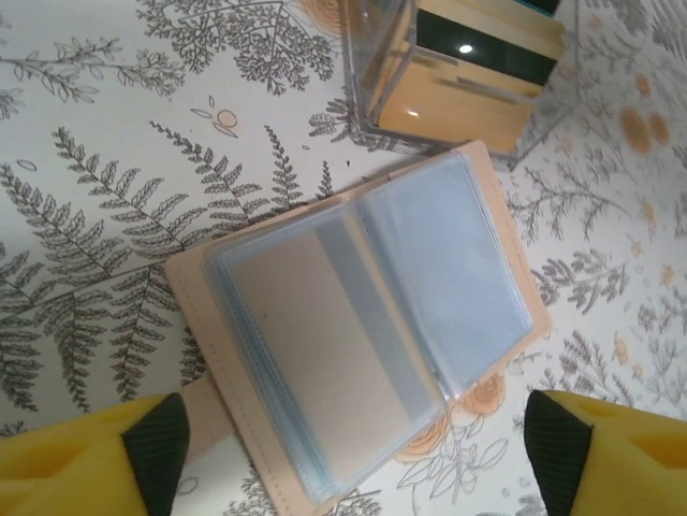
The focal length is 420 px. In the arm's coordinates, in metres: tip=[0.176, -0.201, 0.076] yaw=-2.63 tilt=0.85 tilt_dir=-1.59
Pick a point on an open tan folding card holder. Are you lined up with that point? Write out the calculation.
Open tan folding card holder: pixel (354, 333)
Going straight down, the gripper lands at: (271, 397)
Offset right in the image ≈ 0.032 m
Offset up in the image ≈ 0.022 m
Image right, in the arm's axes = (cos(yaw), sin(yaw)) = (cos(-2.63), sin(-2.63)) = (-0.872, -0.490)
Image up, in the arm's axes = (-sin(yaw), cos(yaw)) = (0.490, -0.872)
Move = offset right × image right + offset up × image up = 0.032 × (-0.872, -0.490) + 0.022 × (0.490, -0.872) = (-0.017, -0.035) m
Target = tip + move = (0.176, -0.201) + (-0.017, -0.035) = (0.159, -0.236) m
Distance to move = √((-0.017)² + (-0.035)²) = 0.039 m
Lined up (within 0.02 m)? 0.039 ≥ 0.02, so no
